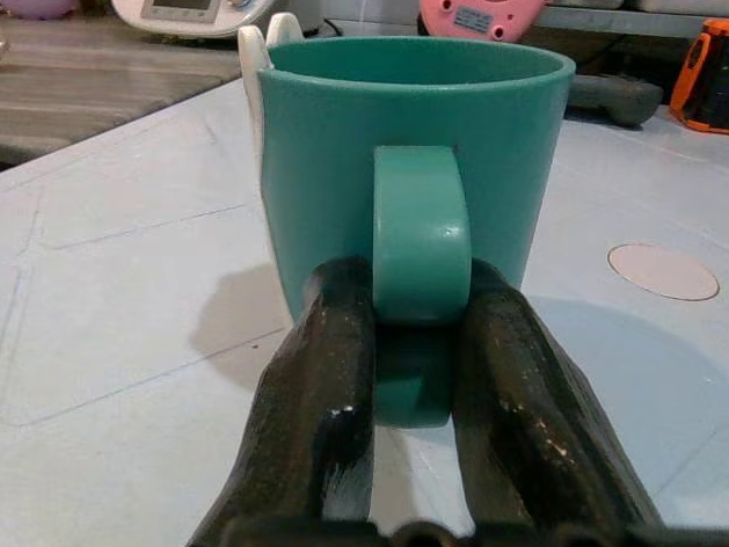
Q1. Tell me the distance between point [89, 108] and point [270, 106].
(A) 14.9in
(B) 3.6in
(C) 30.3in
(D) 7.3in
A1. A

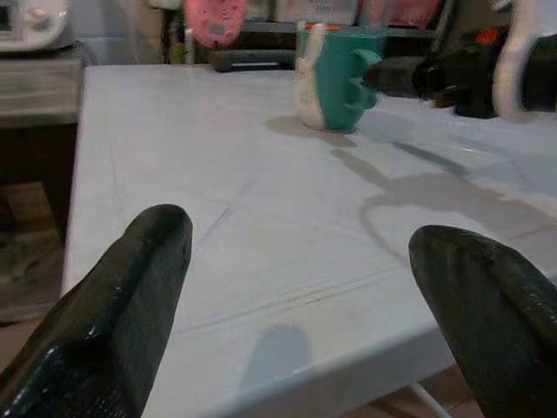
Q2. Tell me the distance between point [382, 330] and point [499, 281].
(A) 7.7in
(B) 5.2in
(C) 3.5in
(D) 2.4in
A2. C

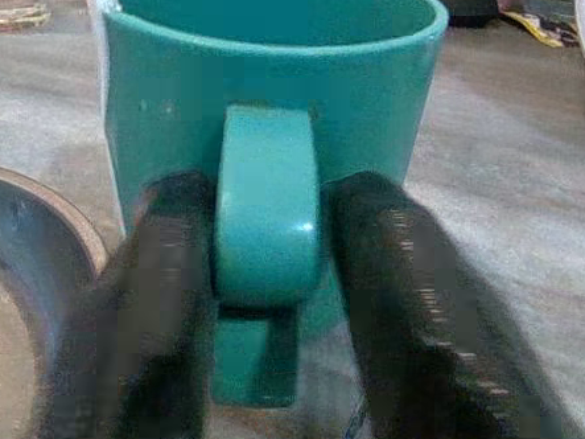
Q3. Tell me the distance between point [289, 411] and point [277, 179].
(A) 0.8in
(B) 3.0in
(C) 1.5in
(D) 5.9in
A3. B

